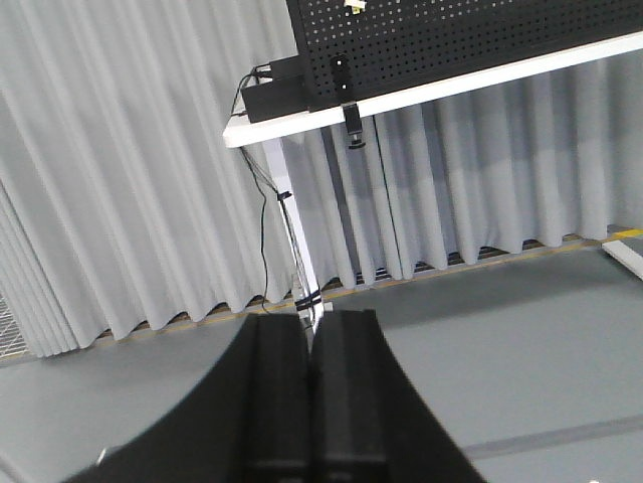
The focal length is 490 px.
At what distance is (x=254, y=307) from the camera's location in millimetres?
1939

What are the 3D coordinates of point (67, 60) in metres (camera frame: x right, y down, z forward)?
(-0.784, -0.516, 1.624)

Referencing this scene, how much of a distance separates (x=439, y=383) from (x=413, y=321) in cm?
30.3

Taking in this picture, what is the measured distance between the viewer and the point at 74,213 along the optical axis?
181.0 cm

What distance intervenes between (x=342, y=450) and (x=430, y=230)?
1801 millimetres

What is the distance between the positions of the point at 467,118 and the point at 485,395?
897mm

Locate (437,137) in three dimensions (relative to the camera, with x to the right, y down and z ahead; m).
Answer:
(0.444, -0.285, 1.721)

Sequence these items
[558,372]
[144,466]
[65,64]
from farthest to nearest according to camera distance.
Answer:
[65,64]
[558,372]
[144,466]

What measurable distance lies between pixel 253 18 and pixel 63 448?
4.726 ft

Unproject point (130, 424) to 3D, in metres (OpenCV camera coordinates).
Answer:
(-0.546, 0.623, 1.526)

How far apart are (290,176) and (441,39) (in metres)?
0.88

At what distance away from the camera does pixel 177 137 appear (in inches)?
66.44

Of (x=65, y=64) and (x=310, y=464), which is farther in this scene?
(x=65, y=64)

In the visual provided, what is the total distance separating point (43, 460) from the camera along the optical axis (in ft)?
4.81

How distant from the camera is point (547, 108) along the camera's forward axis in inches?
65.27

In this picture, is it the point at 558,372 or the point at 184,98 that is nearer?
the point at 558,372

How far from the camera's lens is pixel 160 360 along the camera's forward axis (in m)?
1.80

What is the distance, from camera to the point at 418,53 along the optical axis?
3.122 feet

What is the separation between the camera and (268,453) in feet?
0.25

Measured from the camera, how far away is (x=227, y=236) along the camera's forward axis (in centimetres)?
186.7

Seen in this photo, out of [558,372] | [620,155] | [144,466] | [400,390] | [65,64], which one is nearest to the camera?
[144,466]

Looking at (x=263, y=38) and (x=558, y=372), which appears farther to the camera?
(x=263, y=38)

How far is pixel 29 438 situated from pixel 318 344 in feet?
6.01
